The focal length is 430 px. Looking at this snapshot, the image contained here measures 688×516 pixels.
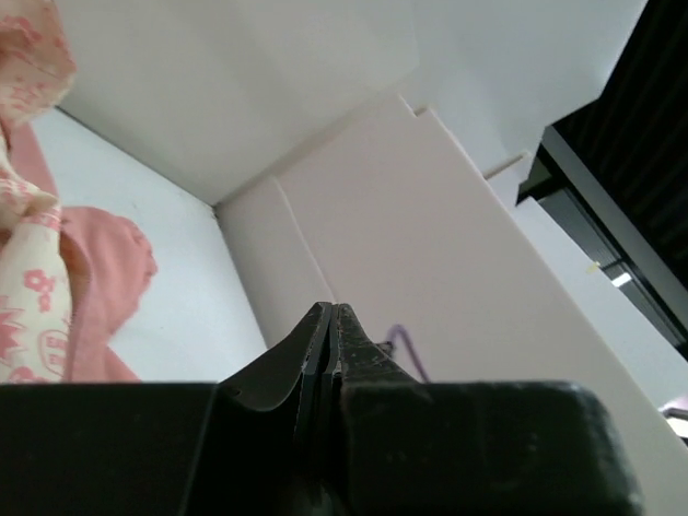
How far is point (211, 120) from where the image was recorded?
2.478ft

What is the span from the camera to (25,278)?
0.318m

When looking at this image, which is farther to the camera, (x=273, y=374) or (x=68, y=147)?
(x=68, y=147)

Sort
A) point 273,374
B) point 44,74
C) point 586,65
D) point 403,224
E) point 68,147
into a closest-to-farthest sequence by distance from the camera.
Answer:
point 273,374
point 44,74
point 68,147
point 403,224
point 586,65

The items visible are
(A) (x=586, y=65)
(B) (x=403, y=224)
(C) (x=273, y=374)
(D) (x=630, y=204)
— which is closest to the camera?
(C) (x=273, y=374)

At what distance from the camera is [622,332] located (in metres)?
1.870

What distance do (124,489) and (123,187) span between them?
698mm

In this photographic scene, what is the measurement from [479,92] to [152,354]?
95.5 centimetres

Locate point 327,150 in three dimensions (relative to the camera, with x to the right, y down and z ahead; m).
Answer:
(-0.036, -0.236, 0.942)

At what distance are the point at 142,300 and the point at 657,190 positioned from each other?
15.731ft

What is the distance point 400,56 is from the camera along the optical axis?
81.7 centimetres

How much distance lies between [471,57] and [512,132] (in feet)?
1.539

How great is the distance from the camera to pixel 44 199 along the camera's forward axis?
1.213 feet

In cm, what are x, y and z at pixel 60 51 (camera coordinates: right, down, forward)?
(-30.9, -22.5, 46.7)

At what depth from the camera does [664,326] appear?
3.921 m

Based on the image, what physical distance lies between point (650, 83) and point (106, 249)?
4.320 m

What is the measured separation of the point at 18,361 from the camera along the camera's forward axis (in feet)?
0.965

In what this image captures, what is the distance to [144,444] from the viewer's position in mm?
31

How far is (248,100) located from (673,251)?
4.745 metres

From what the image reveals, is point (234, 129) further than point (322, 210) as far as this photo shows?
No

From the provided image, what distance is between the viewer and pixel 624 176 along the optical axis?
437.8cm

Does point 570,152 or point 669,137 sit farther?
point 570,152

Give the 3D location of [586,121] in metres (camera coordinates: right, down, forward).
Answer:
(2.555, -1.432, 4.465)
